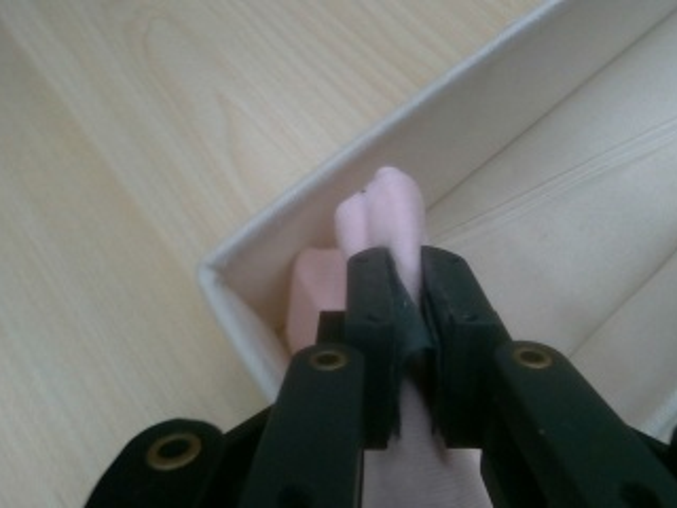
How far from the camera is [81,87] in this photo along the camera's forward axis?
0.866 ft

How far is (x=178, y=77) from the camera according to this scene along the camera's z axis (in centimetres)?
26.2

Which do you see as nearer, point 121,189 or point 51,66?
point 121,189

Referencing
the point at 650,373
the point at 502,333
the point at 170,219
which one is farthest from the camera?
the point at 170,219

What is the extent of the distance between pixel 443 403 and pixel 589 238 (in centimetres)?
15.9

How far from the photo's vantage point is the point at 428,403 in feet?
0.276

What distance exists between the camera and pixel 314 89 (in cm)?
25.2

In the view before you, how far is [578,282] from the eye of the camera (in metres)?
0.195

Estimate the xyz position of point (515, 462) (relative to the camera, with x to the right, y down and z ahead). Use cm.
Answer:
(2.5, 3.0, 6.4)

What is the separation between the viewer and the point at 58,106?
0.855 ft

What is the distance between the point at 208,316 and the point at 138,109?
12.6cm

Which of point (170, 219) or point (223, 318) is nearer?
point (223, 318)

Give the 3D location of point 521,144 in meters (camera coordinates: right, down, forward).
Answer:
(0.088, -0.053, 0.217)

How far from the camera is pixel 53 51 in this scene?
0.274 meters

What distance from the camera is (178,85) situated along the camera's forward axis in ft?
0.852

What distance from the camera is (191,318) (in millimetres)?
216

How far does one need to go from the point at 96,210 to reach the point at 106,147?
37 mm

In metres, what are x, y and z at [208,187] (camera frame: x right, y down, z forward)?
(-0.066, -0.034, 0.237)

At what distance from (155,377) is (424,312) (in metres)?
0.159

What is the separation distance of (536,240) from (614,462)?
16.7 cm

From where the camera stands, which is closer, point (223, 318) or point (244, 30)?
point (223, 318)

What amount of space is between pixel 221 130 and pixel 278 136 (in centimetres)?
3.1

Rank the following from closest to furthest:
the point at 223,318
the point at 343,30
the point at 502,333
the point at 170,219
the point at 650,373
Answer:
the point at 502,333, the point at 223,318, the point at 650,373, the point at 170,219, the point at 343,30
